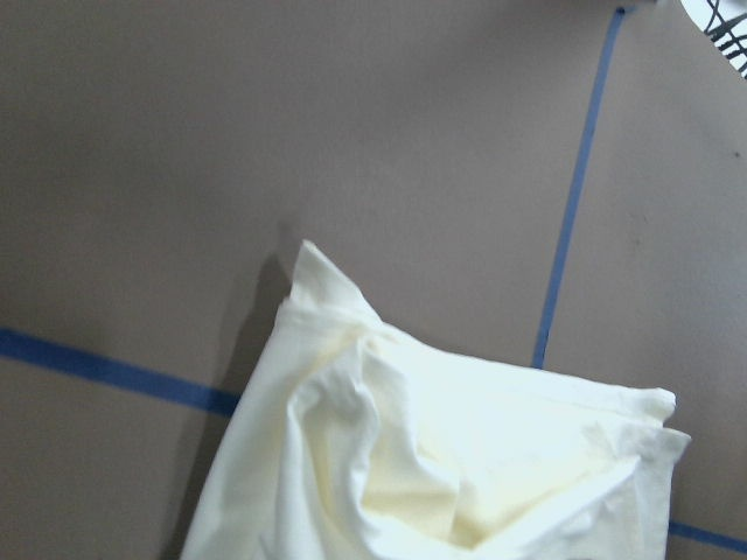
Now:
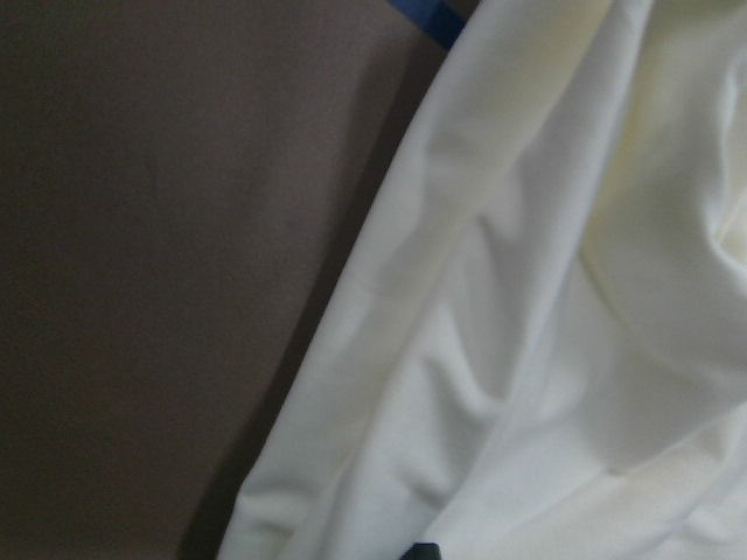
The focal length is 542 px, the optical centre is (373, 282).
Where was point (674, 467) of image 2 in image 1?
out of view
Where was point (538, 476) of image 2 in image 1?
out of view
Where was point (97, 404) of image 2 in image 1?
out of view
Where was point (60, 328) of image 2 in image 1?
out of view
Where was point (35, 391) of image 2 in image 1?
out of view
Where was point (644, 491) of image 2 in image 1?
out of view
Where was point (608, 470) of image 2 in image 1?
out of view
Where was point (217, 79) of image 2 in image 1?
[20, 417]
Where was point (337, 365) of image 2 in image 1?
out of view
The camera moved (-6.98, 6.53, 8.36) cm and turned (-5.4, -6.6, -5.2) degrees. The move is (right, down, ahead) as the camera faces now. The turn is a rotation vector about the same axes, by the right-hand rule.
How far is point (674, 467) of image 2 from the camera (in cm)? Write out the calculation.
In image 1: out of view, so can't triangulate
Estimated depth ≈ 20.1 cm
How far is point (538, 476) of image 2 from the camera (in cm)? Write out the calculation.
In image 1: out of view, so can't triangulate
Estimated depth ≈ 18.2 cm
